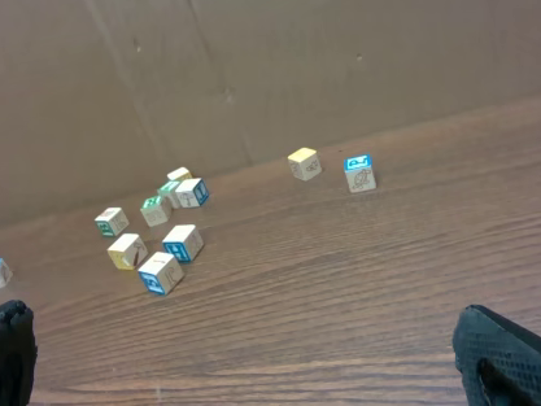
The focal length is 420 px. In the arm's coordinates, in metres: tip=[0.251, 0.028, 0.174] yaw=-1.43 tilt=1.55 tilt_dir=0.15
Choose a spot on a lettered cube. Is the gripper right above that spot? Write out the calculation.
Lettered cube: at (161, 271)
Spot straight below the gripper: below the image
Gap right in the image: about -0.160 m
Gap up in the image: about 0.271 m
Image right, in the arm's axes = (cos(yaw), sin(yaw)) = (cos(-1.43), sin(-1.43)) = (0.140, -0.990)
Image up, in the arm's axes = (-sin(yaw), cos(yaw)) = (0.990, 0.140)
Move = gap right * image right + gap up * image up = -0.160 * (0.140, -0.990) + 0.271 * (0.990, 0.140) = (0.246, 0.196) m
New position = tip + move = (0.251, 0.028) + (0.246, 0.196) = (0.497, 0.224) m
Distance to move = sqrt(0.246^2 + 0.196^2) = 0.315 m
Lined up (within 0.02 m)? 0.315 >= 0.02, so no
